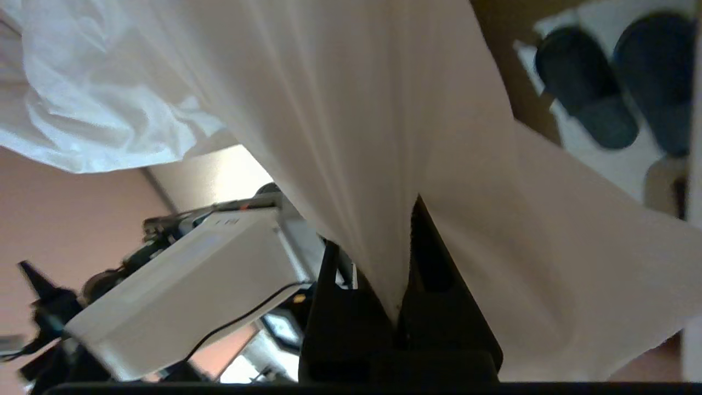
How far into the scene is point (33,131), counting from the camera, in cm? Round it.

Looks like 43 cm.

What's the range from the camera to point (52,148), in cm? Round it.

Maybe 43 cm.

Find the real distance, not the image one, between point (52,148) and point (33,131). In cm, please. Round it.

Just about 3 cm.

